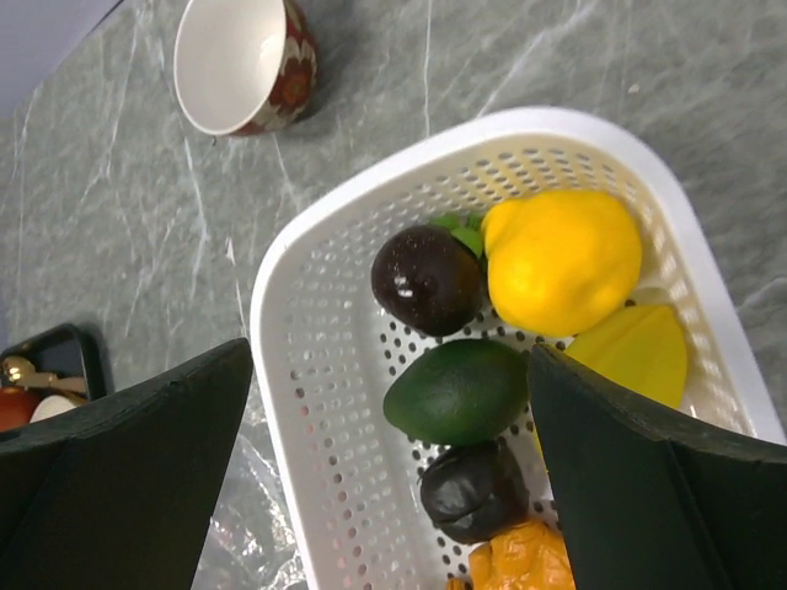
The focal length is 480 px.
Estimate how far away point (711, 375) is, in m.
0.20
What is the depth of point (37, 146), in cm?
61.8
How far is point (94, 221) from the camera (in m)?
0.55
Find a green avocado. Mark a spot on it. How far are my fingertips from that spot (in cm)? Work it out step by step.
Where the fingertips would meet: pixel (385, 352), depth ≈ 14.9 cm
Green avocado: pixel (462, 392), depth ≈ 25.2 cm
Forward = object depth - fingertip depth = 25.2 - 14.9 = 10.3 cm
Right of the fingertips ≈ 3.6 cm
Down from the fingertips ≈ 3.4 cm
Straight-line distance = sqrt(forward^2 + right^2 + down^2) = sqrt(10.3^2 + 3.6^2 + 3.4^2) = 11.4 cm
